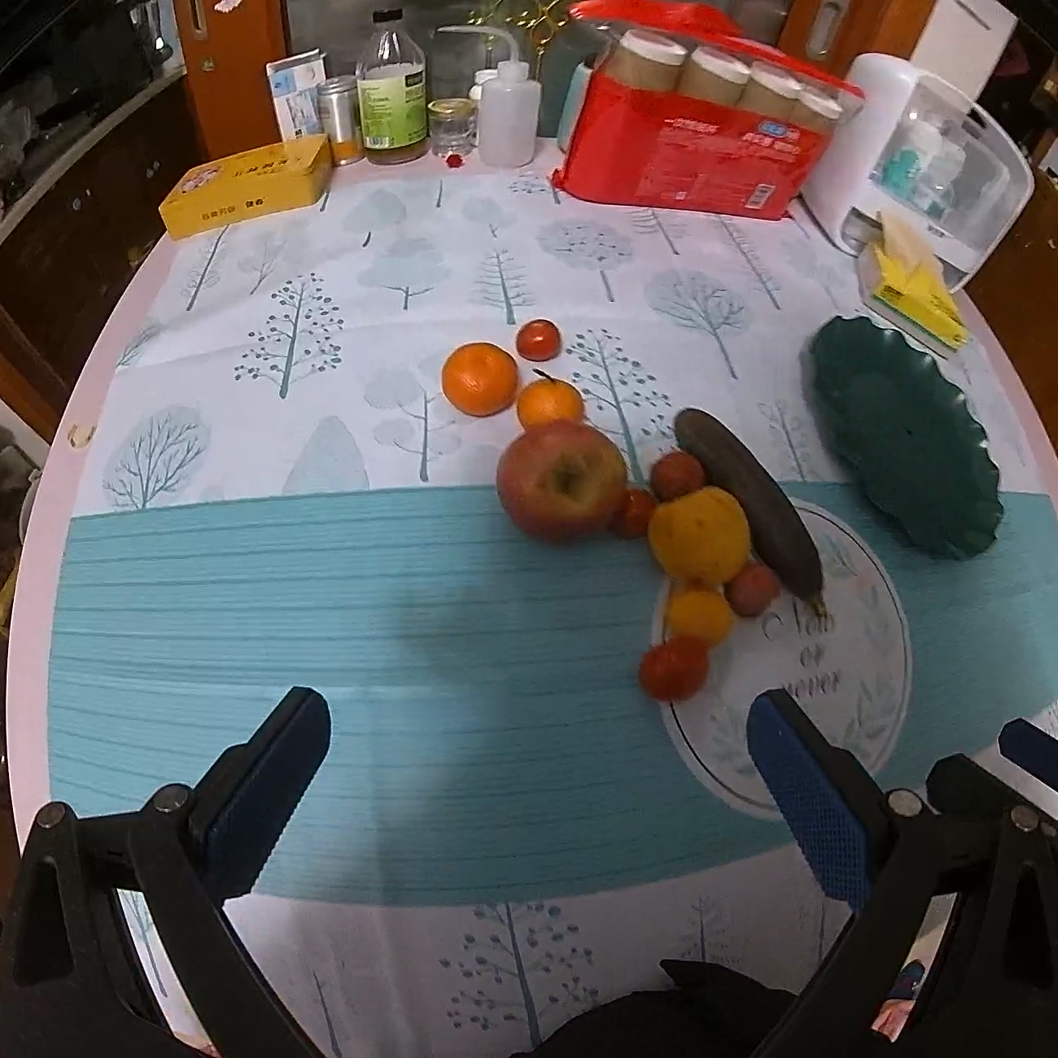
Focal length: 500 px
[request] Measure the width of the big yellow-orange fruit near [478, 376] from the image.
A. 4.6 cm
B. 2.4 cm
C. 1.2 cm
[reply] A
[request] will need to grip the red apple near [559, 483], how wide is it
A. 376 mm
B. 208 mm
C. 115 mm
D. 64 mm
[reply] D
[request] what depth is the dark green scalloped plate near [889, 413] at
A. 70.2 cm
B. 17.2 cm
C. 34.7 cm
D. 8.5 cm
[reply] C
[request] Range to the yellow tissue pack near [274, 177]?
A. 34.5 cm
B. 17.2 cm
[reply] A
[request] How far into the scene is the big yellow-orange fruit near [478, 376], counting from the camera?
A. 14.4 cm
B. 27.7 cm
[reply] B
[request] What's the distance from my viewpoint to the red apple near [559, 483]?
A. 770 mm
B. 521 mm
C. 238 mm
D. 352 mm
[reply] C
